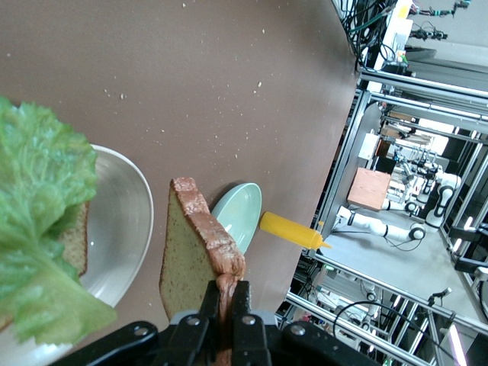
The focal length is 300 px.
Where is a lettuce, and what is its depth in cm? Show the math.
Position in the image: (48, 177)
Opposite edges: (57, 120), (57, 343)
Size in pixels = 343 − 120 = 223 px
True size ≈ 13.0 cm
Distance = focal length × true size / size in pixels = 300 × 13.0 / 223 = 17.5 cm
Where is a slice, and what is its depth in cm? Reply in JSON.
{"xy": [200, 251], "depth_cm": 16.6}
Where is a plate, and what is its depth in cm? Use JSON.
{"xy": [120, 211], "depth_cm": 28.6}
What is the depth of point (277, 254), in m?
1.052
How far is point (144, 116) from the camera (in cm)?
28.8
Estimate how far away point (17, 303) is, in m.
0.163
